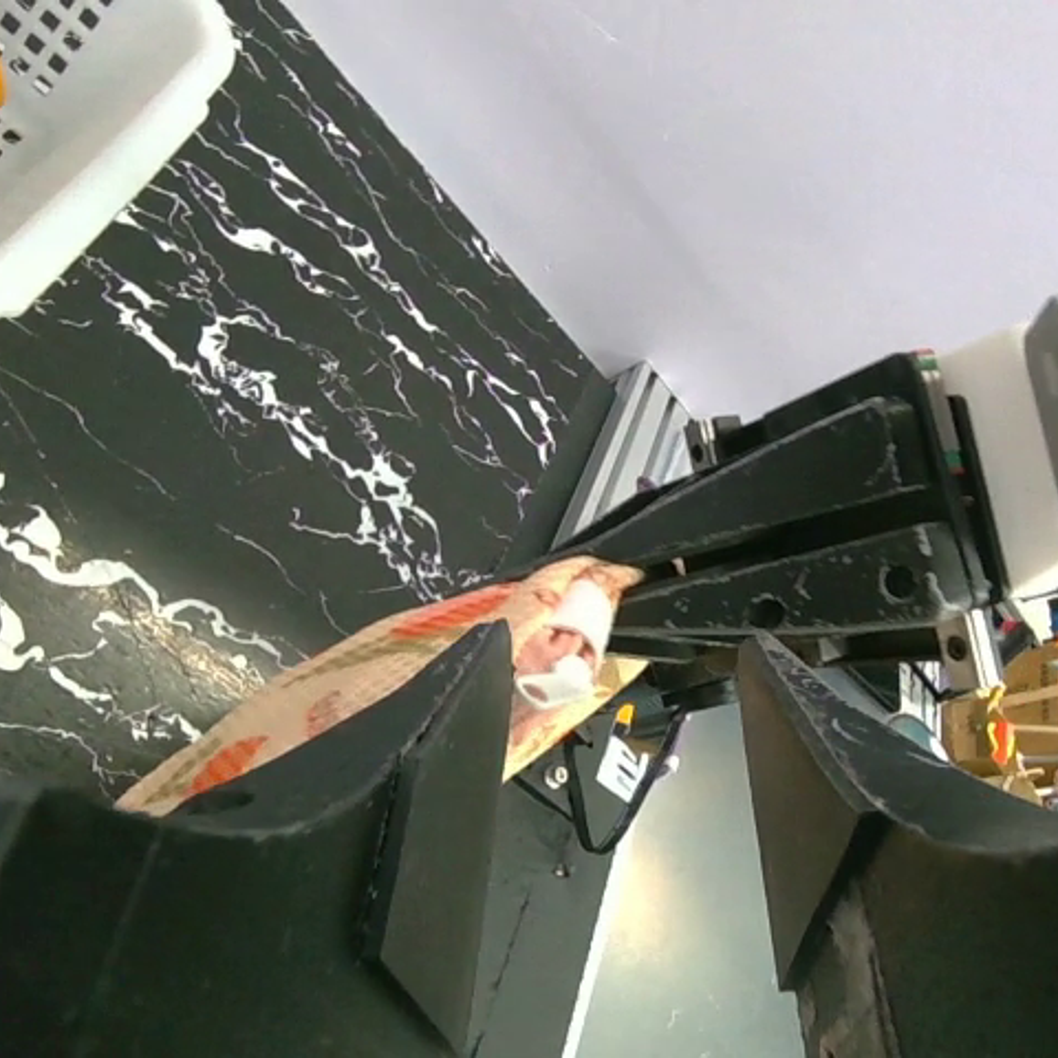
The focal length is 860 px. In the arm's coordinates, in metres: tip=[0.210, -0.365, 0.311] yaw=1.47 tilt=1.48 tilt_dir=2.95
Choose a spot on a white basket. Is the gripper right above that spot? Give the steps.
White basket: at (111, 78)
Where the gripper would land: (28, 871)
Gap right in the image ~ -0.103 m (as if seen from straight overhead; perspective puts the point's pixel right of the landing spot)
Gap up in the image ~ 0.318 m
Image right, in the arm's axes = (cos(yaw), sin(yaw)) = (cos(1.47), sin(1.47)) = (0.101, 0.995)
Image up, in the arm's axes = (-sin(yaw), cos(yaw)) = (-0.995, 0.101)
Move = gap right * image right + gap up * image up = -0.103 * (0.101, 0.995) + 0.318 * (-0.995, 0.101) = (-0.327, -0.070) m
New position = tip + move = (0.210, -0.365) + (-0.327, -0.070) = (-0.117, -0.435) m
Distance to move = sqrt((-0.327)**2 + (-0.070)**2) = 0.334 m
Lined up (within 0.02 m)? 0.334 >= 0.02, so no
